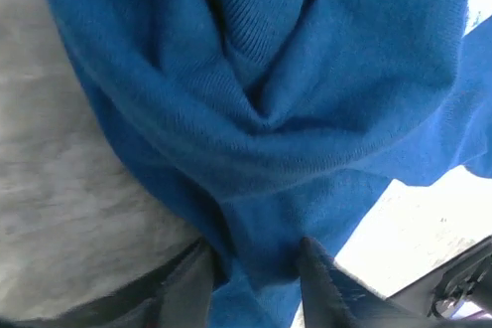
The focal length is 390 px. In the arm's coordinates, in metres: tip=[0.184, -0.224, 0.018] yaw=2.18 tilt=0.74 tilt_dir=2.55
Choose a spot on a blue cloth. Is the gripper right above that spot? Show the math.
Blue cloth: at (267, 88)
Where the gripper would land: (253, 242)
Offset right in the picture ≈ -0.002 m
Offset up in the picture ≈ 0.064 m
Picture right, in the arm's axes = (cos(yaw), sin(yaw)) = (cos(2.18), sin(2.18)) = (-0.572, 0.820)
Picture up, in the arm's axes = (-sin(yaw), cos(yaw)) = (-0.820, -0.572)
Move = offset right × picture right + offset up × picture up = -0.002 × (-0.572, 0.820) + 0.064 × (-0.820, -0.572) = (-0.051, -0.038) m
Goal = tip + move = (0.184, -0.224) + (-0.051, -0.038) = (0.133, -0.262) m
Length of the move = √((-0.051)² + (-0.038)²) = 0.064 m
Lined up (within 0.02 m)? 0.064 ≥ 0.02, so no
